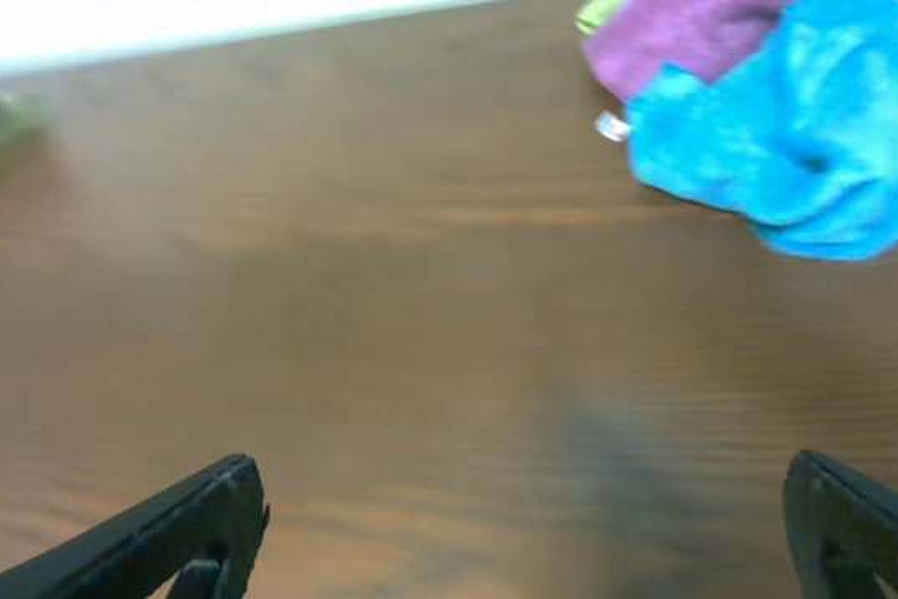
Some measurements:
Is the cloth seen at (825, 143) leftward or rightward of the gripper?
Right.
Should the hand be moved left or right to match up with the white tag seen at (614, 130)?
Right.
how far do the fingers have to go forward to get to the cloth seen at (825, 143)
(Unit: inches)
Approximately 7.3 inches.
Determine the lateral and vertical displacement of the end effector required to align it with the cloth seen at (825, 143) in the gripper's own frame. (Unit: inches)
Right 5.6 inches / up 1.3 inches.
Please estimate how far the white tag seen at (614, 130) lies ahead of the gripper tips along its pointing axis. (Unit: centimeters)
Approximately 30.3 centimeters.
